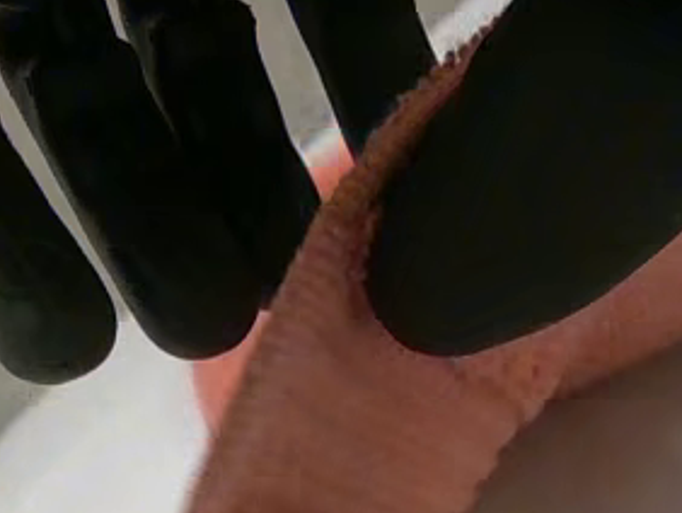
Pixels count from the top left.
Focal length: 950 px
Input: What's the front-to-back distance from pixel (632, 395) to pixel (158, 456), relative to the camera? Give it in cm. Answer in JSON.
Output: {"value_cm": 19.0}
Input: Give me the direct distance from pixel (576, 480) to pixel (136, 342). Give it in cm. Answer in JSON.
Output: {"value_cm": 40.4}
Input: how far away is pixel (620, 485) from pixel (175, 451)
Give it in cm. Answer in JSON.
Output: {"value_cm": 24.7}
Input: dist pixel (158, 456) to pixel (632, 395)? Give it in cm. Answer in JSON.
Output: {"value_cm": 25.3}
Input: Distance from camera to pixel (175, 451) minus distance to pixel (576, 480): what is it? Give it in cm. Answer in JSON.
Output: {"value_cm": 19.2}
Input: the depth at pixel (136, 342)? Give it in cm. Answer in JSON.
Output: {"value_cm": 58.6}
Input: Estimate depth: pixel (76, 477). Give it in cm. Answer in JSON.
Output: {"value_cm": 47.7}
